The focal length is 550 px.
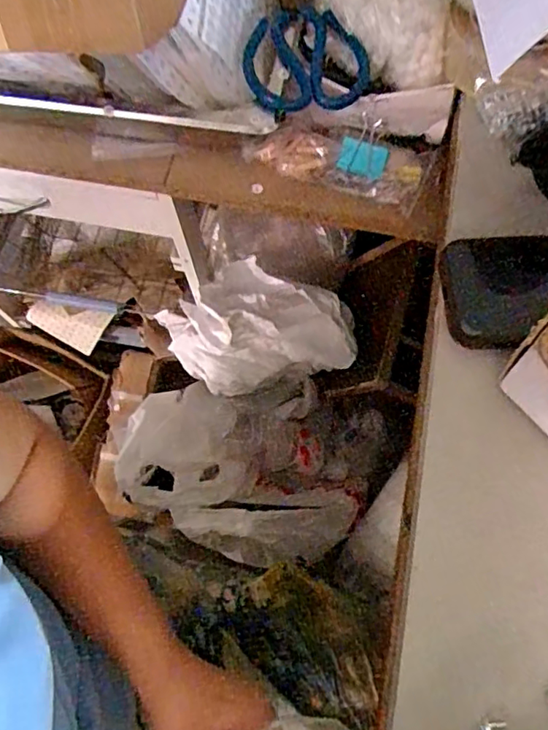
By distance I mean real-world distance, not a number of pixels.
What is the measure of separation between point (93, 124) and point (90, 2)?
0.327 feet

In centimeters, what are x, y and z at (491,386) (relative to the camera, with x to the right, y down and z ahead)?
(14.8, 1.5, 37.4)

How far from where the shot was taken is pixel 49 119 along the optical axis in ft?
1.786

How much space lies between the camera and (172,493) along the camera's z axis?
67.3cm

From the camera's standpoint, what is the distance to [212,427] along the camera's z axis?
71.1cm

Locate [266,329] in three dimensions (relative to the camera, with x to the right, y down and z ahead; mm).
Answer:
(-9, -45, 713)

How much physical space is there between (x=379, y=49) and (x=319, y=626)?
0.524 meters

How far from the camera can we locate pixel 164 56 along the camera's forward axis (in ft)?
1.501

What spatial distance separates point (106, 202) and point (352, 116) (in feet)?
0.891

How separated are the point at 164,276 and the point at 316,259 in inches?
12.72

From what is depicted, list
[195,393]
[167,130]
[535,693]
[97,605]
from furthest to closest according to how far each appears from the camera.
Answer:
[195,393] → [167,130] → [97,605] → [535,693]

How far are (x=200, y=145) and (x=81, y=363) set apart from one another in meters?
0.654

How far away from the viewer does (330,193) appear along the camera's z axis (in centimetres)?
51.9

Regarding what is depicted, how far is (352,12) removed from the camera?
0.483m

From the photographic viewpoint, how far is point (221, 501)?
2.240 ft

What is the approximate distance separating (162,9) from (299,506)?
56.0 centimetres

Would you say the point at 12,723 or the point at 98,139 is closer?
the point at 12,723

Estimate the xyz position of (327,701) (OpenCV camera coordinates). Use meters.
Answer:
(0.047, 0.294, 0.477)

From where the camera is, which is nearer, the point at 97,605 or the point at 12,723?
the point at 12,723

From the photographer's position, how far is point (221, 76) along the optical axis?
1.612 feet

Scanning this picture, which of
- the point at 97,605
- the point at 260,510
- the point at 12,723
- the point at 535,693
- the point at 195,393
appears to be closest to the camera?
the point at 12,723

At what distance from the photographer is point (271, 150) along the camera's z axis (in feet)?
1.724

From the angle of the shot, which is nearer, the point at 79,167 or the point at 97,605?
the point at 97,605
